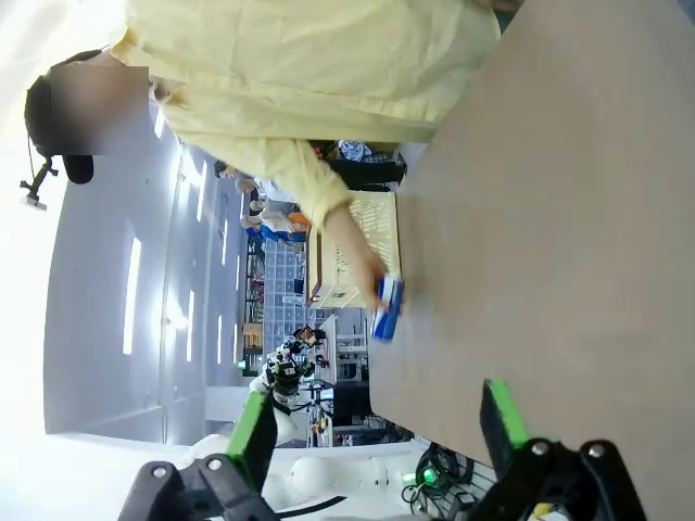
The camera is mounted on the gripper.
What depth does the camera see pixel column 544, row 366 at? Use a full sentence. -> Pixel column 544, row 366 is at a depth of 44.6 centimetres.
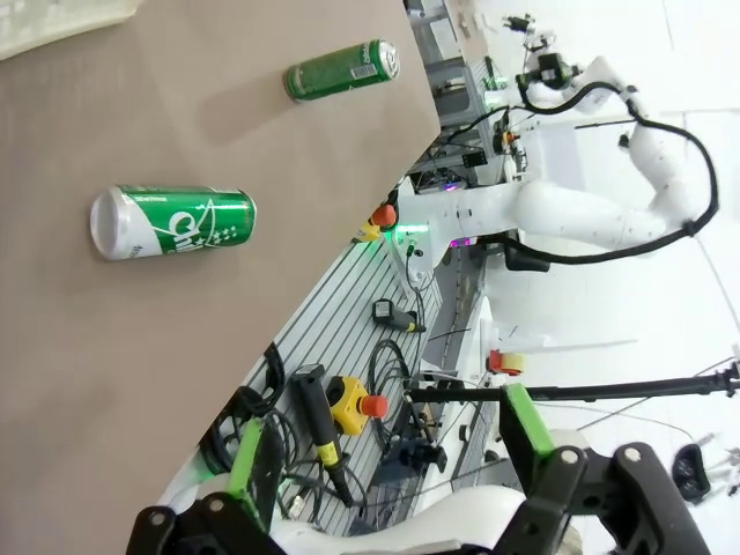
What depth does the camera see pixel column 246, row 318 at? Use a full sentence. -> Pixel column 246, row 318 is at a depth of 40.0 centimetres.
